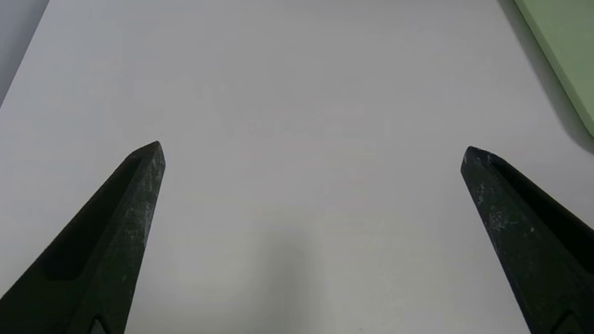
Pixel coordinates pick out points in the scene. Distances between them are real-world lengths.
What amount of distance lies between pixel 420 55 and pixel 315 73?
0.085 metres

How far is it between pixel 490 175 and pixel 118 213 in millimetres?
95

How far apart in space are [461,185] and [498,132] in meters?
0.053

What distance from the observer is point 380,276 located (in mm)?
227

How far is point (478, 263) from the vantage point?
0.229 metres

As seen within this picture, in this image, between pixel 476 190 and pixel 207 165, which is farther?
pixel 207 165

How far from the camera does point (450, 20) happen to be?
13.50 inches

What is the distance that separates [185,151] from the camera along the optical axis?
11.03 inches

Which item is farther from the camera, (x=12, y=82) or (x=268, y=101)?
(x=12, y=82)

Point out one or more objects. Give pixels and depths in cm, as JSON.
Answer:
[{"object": "white table", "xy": [284, 66], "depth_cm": 32.1}]

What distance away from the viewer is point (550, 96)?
29.3 cm

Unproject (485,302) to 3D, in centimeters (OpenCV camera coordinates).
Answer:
(10.1, 7.3, 21.8)

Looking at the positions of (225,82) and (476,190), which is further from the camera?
(225,82)

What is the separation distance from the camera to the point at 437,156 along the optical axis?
0.269 m

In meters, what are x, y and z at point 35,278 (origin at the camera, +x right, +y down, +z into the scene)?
(-0.048, 0.021, 0.072)

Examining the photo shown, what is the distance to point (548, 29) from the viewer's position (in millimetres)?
326

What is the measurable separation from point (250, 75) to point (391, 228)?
0.163m

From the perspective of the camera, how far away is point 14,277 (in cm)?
23.5
